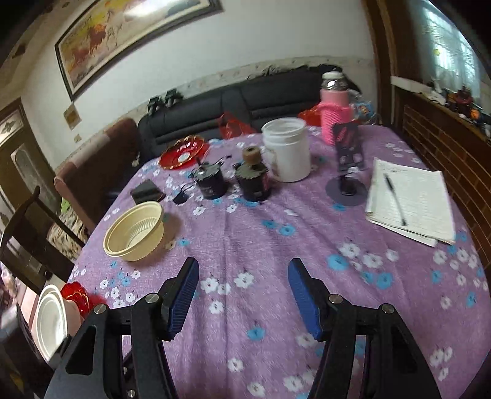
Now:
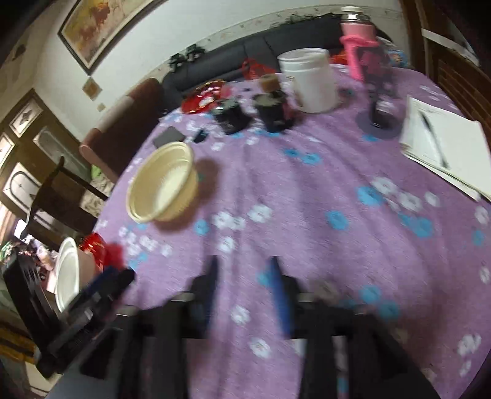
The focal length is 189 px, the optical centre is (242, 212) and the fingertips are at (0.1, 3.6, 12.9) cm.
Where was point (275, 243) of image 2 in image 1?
[259, 306]
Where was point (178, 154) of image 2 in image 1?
[156, 211]
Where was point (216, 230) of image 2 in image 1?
[205, 295]
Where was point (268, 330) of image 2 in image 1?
[261, 375]
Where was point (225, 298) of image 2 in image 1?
[219, 352]
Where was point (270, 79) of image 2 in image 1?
[253, 152]
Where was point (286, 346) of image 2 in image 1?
[279, 385]
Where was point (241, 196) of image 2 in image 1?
[227, 265]
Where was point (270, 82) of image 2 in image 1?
[253, 156]
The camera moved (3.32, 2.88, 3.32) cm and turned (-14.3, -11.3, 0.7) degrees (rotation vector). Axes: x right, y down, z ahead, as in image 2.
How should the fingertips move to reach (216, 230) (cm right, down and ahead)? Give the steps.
In image 1: (205, 295)
Lens distortion: too large to triangulate
Depth by eye ≈ 24.1 cm
Right of the camera = (x - centre x) × depth / focal length = (216 - 242) × 24.1 / 189 = -3.3 cm
Down from the camera = (y - centre y) × depth / focal length = (230 - 212) × 24.1 / 189 = 2.3 cm
From the fingertips = (right, down, depth) - fingertips = (-3.3, 2.3, 24.1) - (0.1, 3.6, 12.9) = (-3.4, -1.3, 11.2) cm
Between the fingers? no
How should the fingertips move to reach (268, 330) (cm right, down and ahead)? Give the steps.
In image 1: (261, 375)
Lens distortion: too large to triangulate
Depth by eye ≈ 15.4 cm
Right of the camera ≈ 2.5 cm
Down from the camera ≈ 11.4 cm
From the fingertips = (right, down, depth) - fingertips = (2.5, 11.4, 15.4) - (0.1, 3.6, 12.9) = (2.4, 7.8, 2.5) cm
Between the fingers? no
